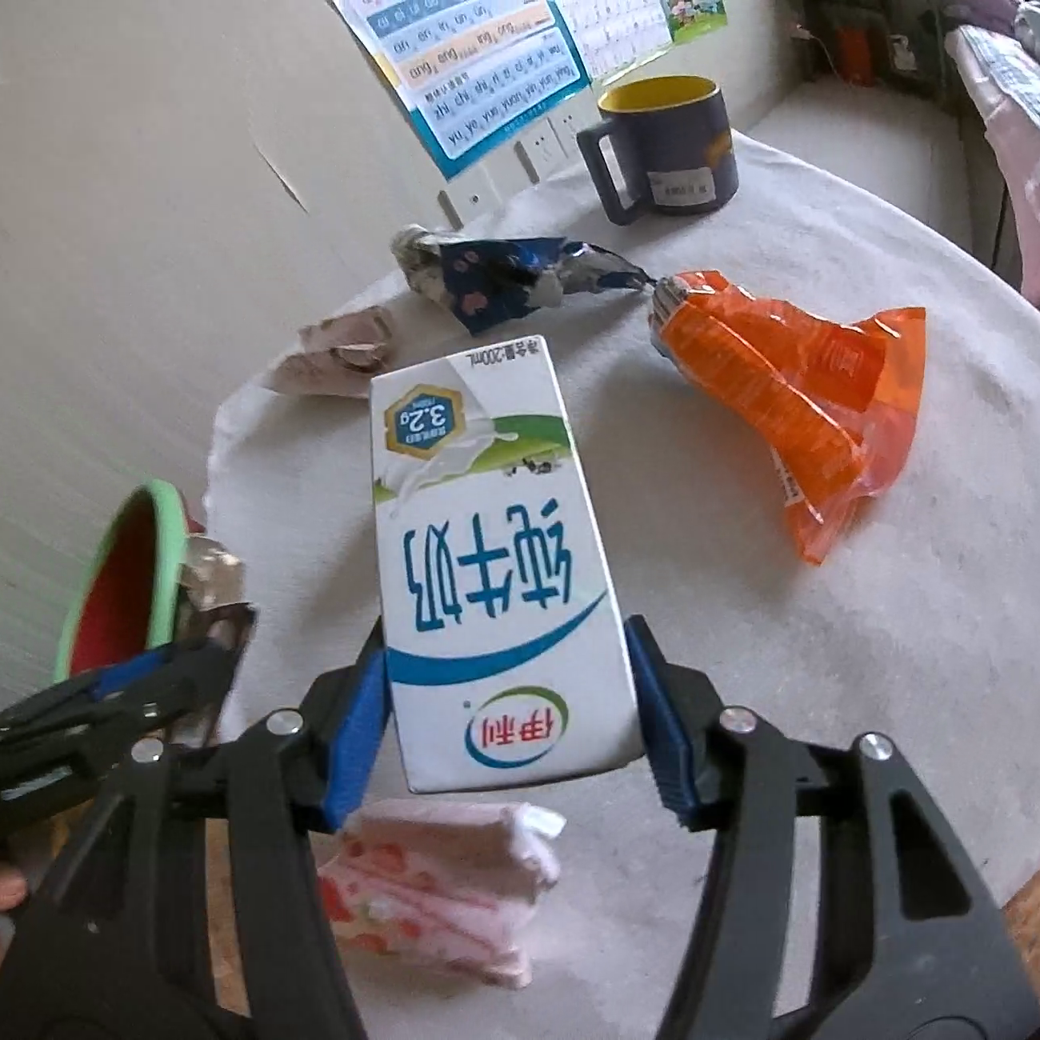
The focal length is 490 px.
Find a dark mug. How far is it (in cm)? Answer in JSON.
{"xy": [668, 145], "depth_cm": 22.8}
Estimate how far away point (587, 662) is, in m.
0.094
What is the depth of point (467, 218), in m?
0.638
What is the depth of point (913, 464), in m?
0.151
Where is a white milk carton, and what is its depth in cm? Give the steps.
Pixel: (492, 561)
Edge pixels: (379, 579), (604, 551)
Size in pixels = sqrt((604 - 379)**2 + (579 - 551)**2) = 227 px
Physical size ~ 4.9 cm
Distance = focal length * physical size / size in pixels = 490 * 4.9 / 227 = 10.6 cm
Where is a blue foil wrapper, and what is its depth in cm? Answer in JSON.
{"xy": [508, 273], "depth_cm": 24.9}
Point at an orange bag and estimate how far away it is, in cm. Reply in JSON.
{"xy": [796, 385], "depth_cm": 15.4}
